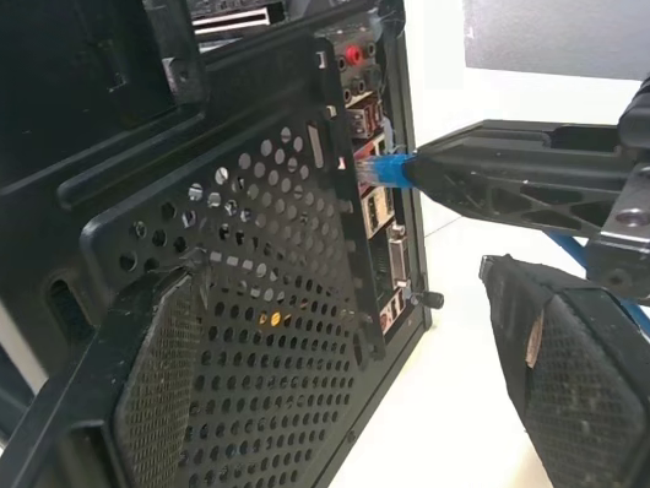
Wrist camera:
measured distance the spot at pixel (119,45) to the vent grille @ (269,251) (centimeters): 8.0
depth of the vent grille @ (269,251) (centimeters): 16.6
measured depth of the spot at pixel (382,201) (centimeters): 22.7
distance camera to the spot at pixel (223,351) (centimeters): 15.5
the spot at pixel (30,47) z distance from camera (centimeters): 9.4
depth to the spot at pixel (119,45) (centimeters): 10.9
